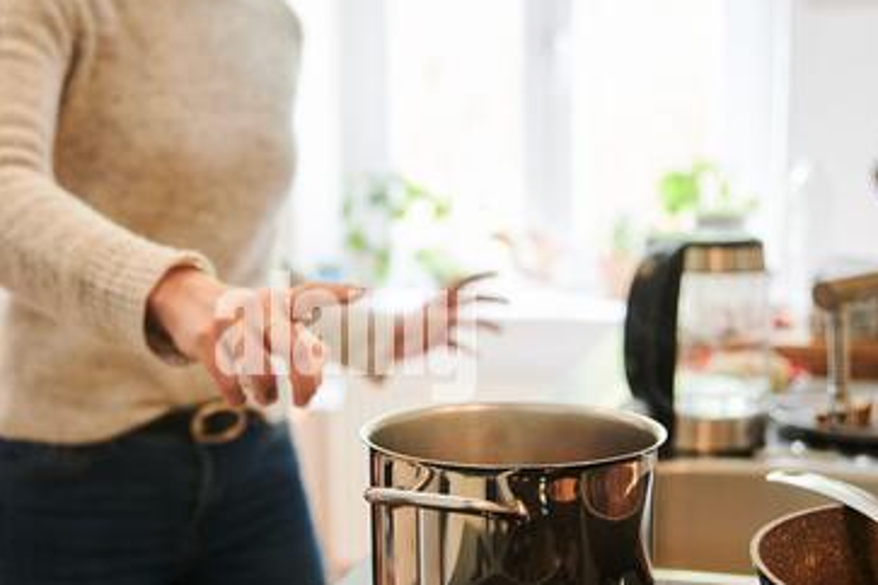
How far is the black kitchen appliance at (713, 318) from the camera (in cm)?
106.1
